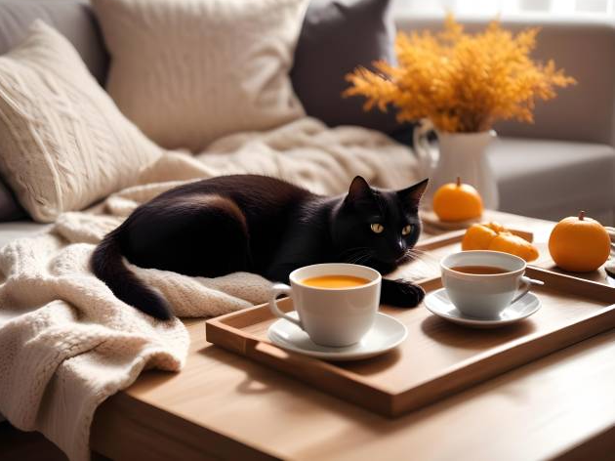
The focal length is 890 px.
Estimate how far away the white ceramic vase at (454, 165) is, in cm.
201.8
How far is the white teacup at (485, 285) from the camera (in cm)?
119.7
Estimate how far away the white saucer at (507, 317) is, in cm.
123.9
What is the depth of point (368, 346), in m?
1.137
